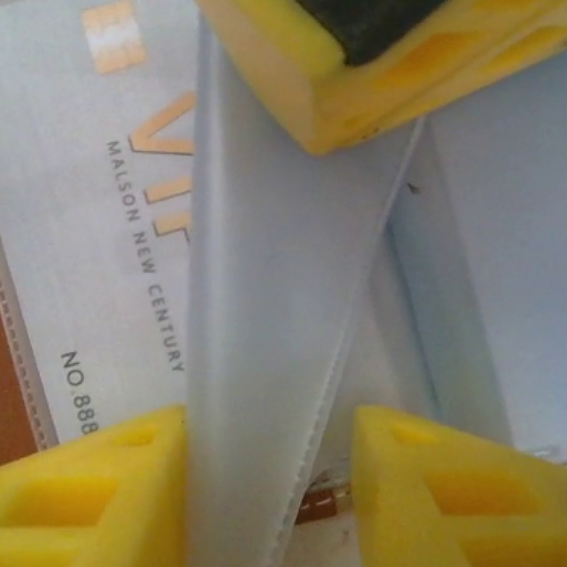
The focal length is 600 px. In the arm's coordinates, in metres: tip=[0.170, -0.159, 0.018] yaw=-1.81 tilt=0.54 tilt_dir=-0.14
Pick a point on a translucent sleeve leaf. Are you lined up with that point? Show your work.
Translucent sleeve leaf: pixel (264, 307)
Where the gripper would land: (274, 435)
Gap right in the image ≈ -0.001 m
Gap up in the image ≈ 0.020 m
Image right, in the arm's axes = (cos(yaw), sin(yaw)) = (cos(-1.81), sin(-1.81)) = (-0.237, -0.972)
Image up, in the arm's axes = (-sin(yaw), cos(yaw)) = (0.972, -0.237)
Move = gap right × image right + gap up × image up = -0.001 × (-0.237, -0.972) + 0.020 × (0.972, -0.237) = (0.020, -0.004) m
Target = tip + move = (0.170, -0.159) + (0.020, -0.004) = (0.190, -0.163) m
Distance to move = √(0.020² + (-0.004)²) = 0.02040 m
Lined up (within 0.02 m)? 0.02040 ≥ 0.02, so no
